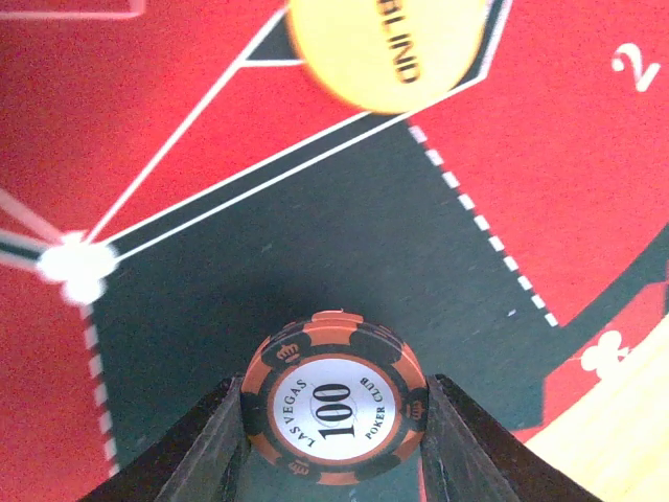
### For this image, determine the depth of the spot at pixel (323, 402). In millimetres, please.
82

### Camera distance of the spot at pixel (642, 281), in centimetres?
12.7

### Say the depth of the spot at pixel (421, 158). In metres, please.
0.109

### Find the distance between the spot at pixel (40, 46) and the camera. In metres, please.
0.090

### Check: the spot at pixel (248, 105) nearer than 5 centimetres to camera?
No.

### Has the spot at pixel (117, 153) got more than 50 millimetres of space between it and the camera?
Yes.

